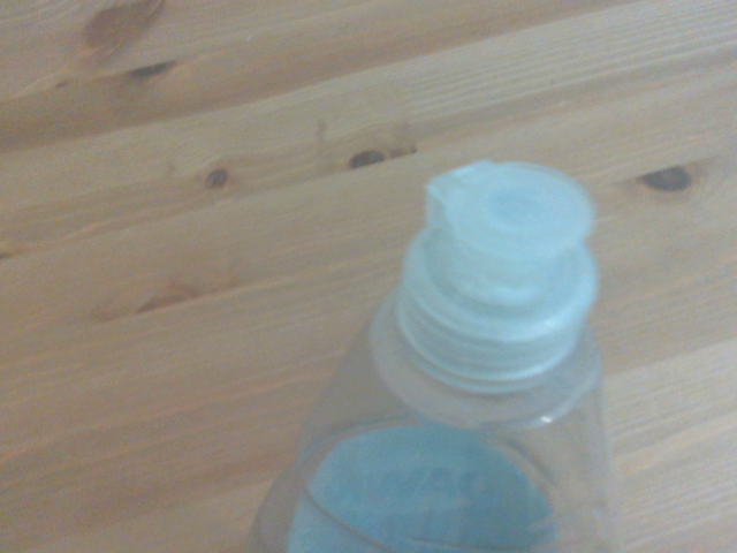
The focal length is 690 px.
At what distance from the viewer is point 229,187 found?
1.211ft

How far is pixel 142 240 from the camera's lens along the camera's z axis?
0.358m

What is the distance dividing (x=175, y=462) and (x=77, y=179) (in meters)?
0.160

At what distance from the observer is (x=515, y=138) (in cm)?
37.9

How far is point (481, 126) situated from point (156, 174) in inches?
6.98

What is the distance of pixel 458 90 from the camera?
0.390 metres

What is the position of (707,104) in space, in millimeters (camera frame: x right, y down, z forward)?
(188, -99, 387)

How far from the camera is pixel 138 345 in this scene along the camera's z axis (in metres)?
0.338

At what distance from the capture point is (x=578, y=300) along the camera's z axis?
342 mm

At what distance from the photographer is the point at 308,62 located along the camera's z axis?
39.7 cm

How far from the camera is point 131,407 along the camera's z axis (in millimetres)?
327

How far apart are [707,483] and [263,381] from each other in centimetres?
20.7

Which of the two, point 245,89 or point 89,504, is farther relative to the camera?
point 245,89

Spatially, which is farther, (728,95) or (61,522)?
(728,95)

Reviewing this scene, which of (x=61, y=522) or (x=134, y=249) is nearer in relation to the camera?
(x=61, y=522)

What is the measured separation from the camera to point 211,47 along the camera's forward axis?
0.401 metres

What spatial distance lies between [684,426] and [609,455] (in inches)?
1.51

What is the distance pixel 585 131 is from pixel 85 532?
31.7cm

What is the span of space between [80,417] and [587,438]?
0.767 feet

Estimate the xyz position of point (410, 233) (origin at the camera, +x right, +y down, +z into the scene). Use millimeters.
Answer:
(23, -27, 359)

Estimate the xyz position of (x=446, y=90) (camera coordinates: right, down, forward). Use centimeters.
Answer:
(4.5, -10.9, 39.0)
